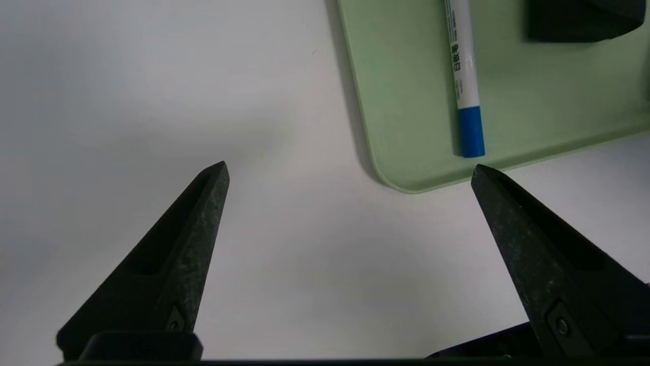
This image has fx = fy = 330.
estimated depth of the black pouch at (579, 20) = 0.24 metres.
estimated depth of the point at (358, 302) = 0.26 metres.
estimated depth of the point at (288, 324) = 0.25 metres.
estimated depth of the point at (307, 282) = 0.25 metres.
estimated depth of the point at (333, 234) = 0.25 metres.
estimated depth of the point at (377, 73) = 0.24 metres.
